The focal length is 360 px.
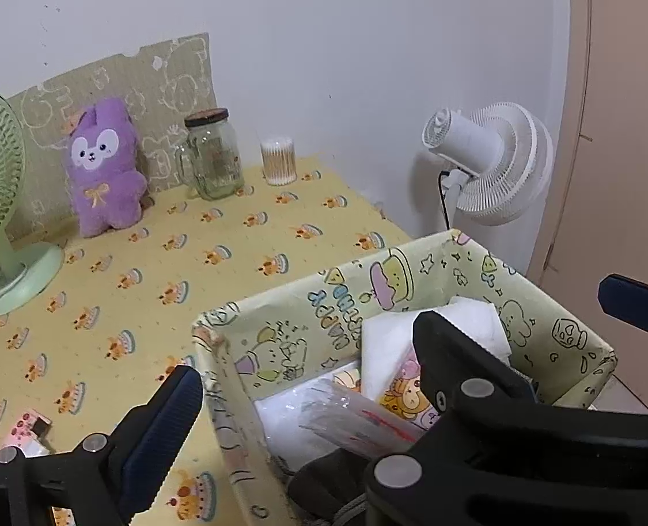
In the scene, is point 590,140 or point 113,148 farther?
point 590,140

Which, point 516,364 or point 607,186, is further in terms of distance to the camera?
point 607,186

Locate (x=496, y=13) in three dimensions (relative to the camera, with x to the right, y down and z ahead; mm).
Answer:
(443, -660, 678)

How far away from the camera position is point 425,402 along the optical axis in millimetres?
162

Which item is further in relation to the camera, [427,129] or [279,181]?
[427,129]

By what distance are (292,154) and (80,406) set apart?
485 millimetres

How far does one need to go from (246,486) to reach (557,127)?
128.5 centimetres

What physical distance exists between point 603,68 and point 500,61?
0.353m

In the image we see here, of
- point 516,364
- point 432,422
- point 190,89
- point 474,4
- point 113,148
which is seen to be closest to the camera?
point 432,422

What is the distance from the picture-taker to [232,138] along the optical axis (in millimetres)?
534

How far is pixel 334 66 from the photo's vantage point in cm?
63.6

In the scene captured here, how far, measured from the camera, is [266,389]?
9.30 inches

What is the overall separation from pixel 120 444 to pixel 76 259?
51.5 cm

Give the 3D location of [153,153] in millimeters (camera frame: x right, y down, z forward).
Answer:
(-319, -205, 587)

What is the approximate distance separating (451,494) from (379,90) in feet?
2.562

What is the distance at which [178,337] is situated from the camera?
317mm

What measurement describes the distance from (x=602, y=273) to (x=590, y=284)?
0.245 feet

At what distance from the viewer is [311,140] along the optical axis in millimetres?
706

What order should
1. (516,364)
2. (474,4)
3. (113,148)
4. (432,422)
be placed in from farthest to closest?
(474,4), (113,148), (516,364), (432,422)

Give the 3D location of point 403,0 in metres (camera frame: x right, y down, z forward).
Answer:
(0.165, -0.569, 0.597)

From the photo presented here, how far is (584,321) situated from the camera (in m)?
1.051

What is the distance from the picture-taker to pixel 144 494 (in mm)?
67

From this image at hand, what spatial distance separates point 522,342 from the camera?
20.2 cm
